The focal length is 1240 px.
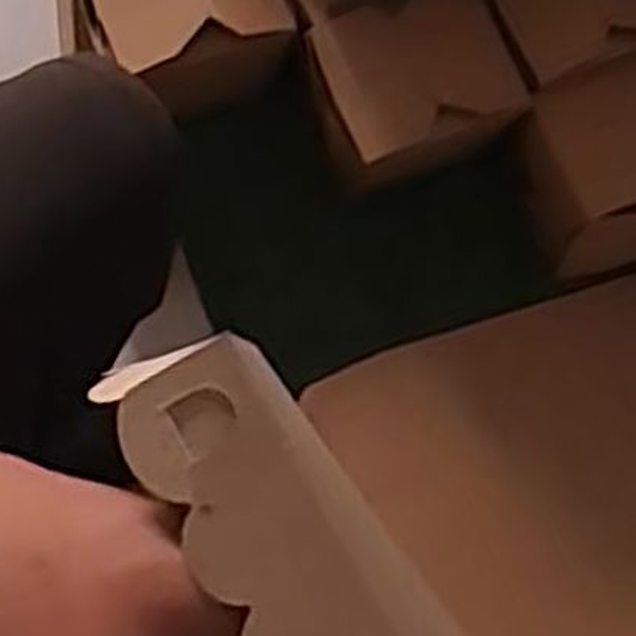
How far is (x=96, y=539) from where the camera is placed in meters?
0.241

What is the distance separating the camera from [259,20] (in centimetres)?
65.0

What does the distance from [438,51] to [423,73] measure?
1.5cm

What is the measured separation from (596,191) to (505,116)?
63 mm

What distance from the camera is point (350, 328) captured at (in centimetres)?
71.8

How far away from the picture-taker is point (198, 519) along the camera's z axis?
0.806 feet

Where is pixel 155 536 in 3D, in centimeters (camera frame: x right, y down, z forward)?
(-3.2, 4.3, 24.5)

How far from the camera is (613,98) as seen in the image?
67.3 centimetres

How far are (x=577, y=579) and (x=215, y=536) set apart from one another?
459 mm

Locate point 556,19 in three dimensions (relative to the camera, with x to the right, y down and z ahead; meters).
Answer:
(0.127, -0.161, 0.680)

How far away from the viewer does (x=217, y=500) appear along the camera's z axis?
0.247 metres

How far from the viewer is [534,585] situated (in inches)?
26.17

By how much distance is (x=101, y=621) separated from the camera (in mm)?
231

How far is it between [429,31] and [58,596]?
0.502 meters

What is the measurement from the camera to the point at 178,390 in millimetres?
250

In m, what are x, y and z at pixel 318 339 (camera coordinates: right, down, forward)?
(-0.001, 0.012, 0.718)

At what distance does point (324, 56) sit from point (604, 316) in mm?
214
